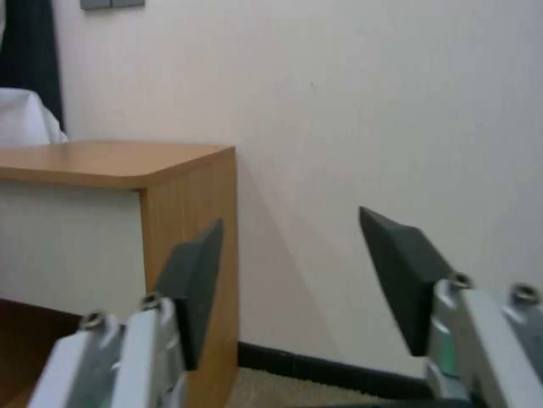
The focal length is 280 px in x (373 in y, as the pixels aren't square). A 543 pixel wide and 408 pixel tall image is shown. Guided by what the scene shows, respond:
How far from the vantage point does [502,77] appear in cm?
47.1

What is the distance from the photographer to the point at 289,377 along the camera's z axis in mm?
730

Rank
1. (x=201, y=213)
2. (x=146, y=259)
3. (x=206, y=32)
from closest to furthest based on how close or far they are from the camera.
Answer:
(x=146, y=259)
(x=201, y=213)
(x=206, y=32)

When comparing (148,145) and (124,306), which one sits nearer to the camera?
(124,306)

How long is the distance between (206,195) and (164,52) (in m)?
0.319

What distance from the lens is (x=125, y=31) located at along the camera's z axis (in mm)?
663

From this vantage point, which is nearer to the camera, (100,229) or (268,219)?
(100,229)

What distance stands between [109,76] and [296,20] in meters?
0.492

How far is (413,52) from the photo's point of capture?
19.78 inches

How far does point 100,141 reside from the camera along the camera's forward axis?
70.7 cm

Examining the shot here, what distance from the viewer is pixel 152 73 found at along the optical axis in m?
0.668

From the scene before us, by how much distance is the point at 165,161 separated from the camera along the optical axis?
17.68 inches

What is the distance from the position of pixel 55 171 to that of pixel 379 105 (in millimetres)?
538

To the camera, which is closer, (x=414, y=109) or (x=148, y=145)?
(x=414, y=109)

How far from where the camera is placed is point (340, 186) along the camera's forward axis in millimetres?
597

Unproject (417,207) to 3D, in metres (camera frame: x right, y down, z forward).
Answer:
(0.297, 0.002, 0.559)

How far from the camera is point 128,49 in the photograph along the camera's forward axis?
67.1 cm

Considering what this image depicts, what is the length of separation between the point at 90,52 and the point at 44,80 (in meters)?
0.126

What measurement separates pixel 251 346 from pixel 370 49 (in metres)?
0.603

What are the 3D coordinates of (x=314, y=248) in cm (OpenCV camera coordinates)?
(9.9, 7.5, 64.7)

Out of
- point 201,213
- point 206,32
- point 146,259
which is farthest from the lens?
point 206,32

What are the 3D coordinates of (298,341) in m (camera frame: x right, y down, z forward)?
(0.069, 0.264, 0.715)

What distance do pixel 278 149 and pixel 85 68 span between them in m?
0.541
